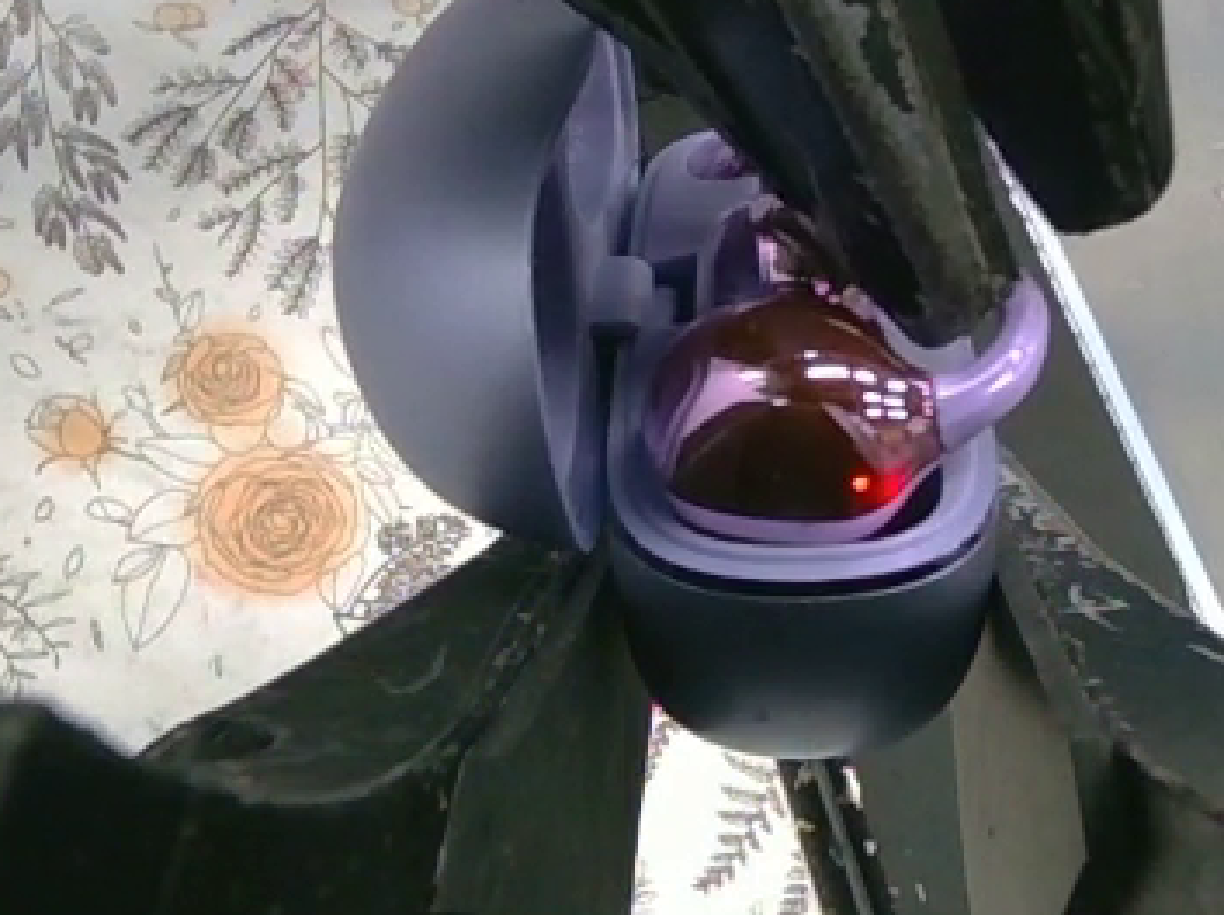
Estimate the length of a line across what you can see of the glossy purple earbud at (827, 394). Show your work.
True size: about 2.1 cm
Endpoints: (672, 346), (970, 439)
Size in the image = sqrt((970 - 672)^2 + (439 - 346)^2) = 312 px
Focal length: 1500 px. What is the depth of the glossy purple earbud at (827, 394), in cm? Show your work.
Depth = focal length * true size / size in the image = 1500 * 2.1 / 312 = 10.1 cm
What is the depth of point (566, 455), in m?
0.100
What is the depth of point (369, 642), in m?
0.092
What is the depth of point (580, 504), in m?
0.102
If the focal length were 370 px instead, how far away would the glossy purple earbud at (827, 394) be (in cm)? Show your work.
Depth = focal length * true size / size in the image = 370 * 2.1 / 312 = 2.5 cm
